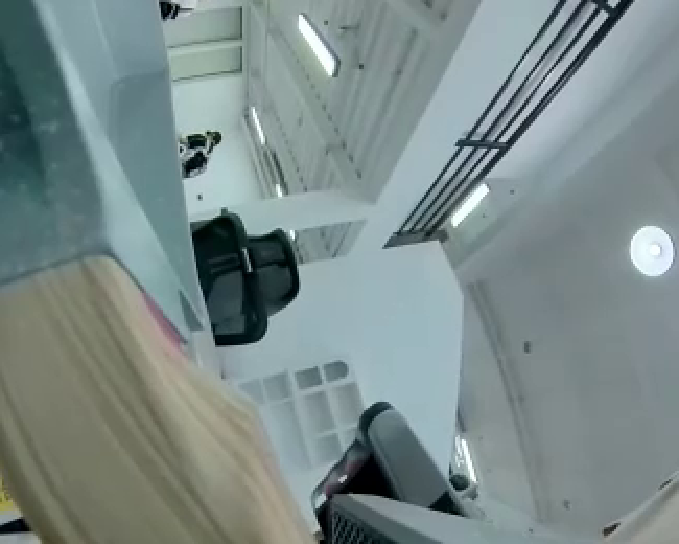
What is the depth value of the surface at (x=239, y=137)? 5.49 m
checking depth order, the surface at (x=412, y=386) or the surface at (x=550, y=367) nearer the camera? the surface at (x=412, y=386)
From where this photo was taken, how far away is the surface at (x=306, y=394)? 2.71 m
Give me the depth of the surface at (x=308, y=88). 3.85 m
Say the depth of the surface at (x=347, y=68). 3.12 m
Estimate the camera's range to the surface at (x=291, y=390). 2.69 m
